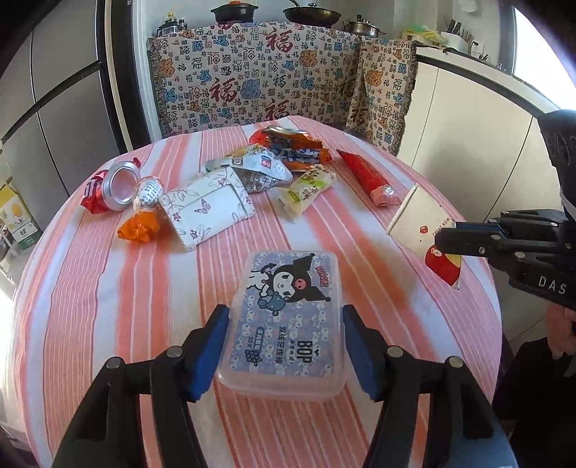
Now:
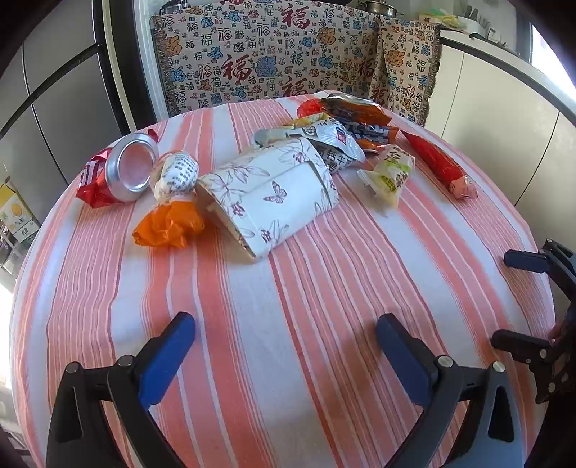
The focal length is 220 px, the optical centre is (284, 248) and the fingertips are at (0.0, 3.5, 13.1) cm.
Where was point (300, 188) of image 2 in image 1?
[221, 203]
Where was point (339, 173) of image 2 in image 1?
[266, 191]
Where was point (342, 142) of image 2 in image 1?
[266, 166]
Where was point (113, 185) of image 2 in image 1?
[107, 198]
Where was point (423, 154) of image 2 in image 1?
[354, 169]
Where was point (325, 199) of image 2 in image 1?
[241, 210]
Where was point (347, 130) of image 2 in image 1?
[279, 155]
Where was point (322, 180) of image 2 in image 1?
[239, 197]
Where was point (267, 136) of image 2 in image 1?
[214, 165]
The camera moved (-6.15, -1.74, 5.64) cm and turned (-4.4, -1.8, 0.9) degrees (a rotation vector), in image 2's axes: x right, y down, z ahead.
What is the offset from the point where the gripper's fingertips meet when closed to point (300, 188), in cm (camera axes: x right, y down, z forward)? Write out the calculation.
Same point in image 1: (221, 203)
Lens distortion: small
Corrected for the turn = (221, 203) rotated by (4.4, 1.8, -0.9) degrees = (226, 187)
Parallax in x = 226 - 300 = -74 px
Pixels from centre = 226 - 284 = -58 px
Depth = (focal length * move right - pixels from centre * move ahead) / parallax = (220 * (-6.15) - (-58) * 5.64) / (-74) = (-1353 - (-327.12)) / (-74) = -1025.88 / (-74) = 13.9 cm
Right of the camera = (x - centre x) * depth / focal length = (300 - 284) * 13.9 / 220 = 1.0 cm
Down from the camera = (y - centre y) * depth / focal length = (188 - 248) * 13.9 / 220 = -3.8 cm
Offset = (right, down, depth) - fingertips = (1.0, -3.8, 13.9) - (0.0, 3.5, 13.1) = (1.0, -7.3, 0.8) cm
Between the fingers? no
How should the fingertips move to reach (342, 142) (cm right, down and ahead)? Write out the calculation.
Same point in image 1: (266, 166)
Lens distortion: too large to triangulate
Estimated depth ≈ 16.6 cm
Right of the camera ≈ 4.8 cm
Down from the camera ≈ -9.0 cm
Offset = (right, down, depth) - fingertips = (4.8, -9.0, 16.6) - (0.0, 3.5, 13.1) = (4.8, -12.5, 3.5) cm
Between the fingers? no
